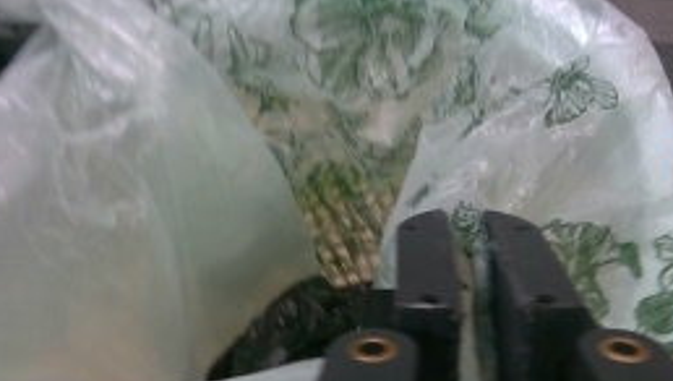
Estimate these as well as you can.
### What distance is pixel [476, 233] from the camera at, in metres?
It's roughly 0.118 m from the lens.

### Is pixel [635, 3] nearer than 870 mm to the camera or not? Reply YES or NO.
NO

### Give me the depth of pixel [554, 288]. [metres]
Approximately 0.077 m.

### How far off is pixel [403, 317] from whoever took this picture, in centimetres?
The depth is 7.7 cm.

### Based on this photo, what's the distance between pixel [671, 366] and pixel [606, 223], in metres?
I get 0.078 m.

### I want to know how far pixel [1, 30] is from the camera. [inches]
Around 9.1 in.

